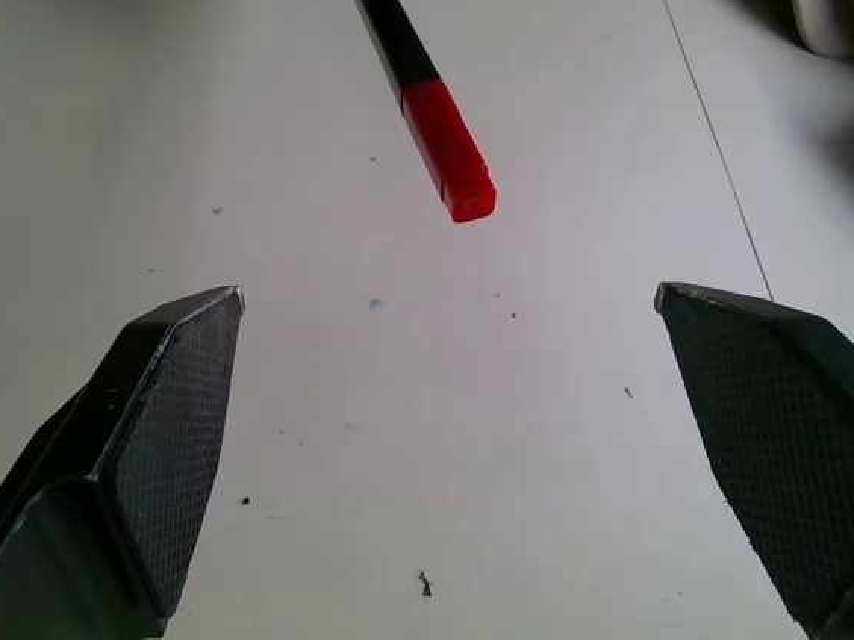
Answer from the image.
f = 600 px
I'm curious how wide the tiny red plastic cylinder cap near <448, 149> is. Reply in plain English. That'd be about 0.011 m.
